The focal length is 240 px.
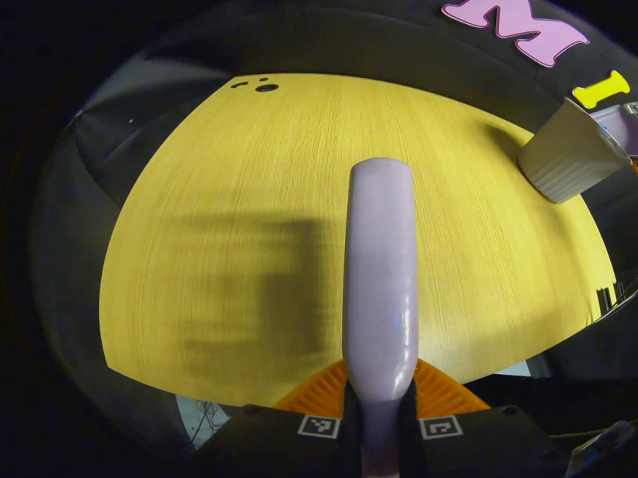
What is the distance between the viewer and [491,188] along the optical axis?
306 mm

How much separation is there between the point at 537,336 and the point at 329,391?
323 mm

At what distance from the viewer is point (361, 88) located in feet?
1.384

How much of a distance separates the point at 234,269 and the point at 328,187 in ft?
0.505

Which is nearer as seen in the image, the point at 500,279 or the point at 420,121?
the point at 500,279

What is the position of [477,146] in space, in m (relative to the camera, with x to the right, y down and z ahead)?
(0.300, -0.221, 0.355)

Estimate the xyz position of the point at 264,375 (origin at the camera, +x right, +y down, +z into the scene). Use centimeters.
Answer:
(-6.2, 14.6, 19.0)

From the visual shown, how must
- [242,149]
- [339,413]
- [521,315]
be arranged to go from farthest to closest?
1. [242,149]
2. [521,315]
3. [339,413]

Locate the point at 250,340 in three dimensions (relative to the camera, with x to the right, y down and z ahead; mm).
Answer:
(-73, 109, 206)

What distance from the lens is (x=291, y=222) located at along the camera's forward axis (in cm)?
26.2

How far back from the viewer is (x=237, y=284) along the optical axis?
0.231 metres

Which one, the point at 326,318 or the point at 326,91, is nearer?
the point at 326,318

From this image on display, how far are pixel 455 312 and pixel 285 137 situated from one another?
359mm

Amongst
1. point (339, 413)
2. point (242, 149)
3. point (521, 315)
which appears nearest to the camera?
point (339, 413)

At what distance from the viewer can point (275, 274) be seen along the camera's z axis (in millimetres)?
236

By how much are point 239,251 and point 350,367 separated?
0.189 m

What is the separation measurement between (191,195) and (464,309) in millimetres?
380

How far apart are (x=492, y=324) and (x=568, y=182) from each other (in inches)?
14.63

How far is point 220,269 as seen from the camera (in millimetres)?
238

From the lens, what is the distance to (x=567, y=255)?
0.829ft

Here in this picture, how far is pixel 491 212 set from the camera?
0.925ft

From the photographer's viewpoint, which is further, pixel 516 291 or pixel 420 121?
pixel 420 121

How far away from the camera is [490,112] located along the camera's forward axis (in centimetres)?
44.1
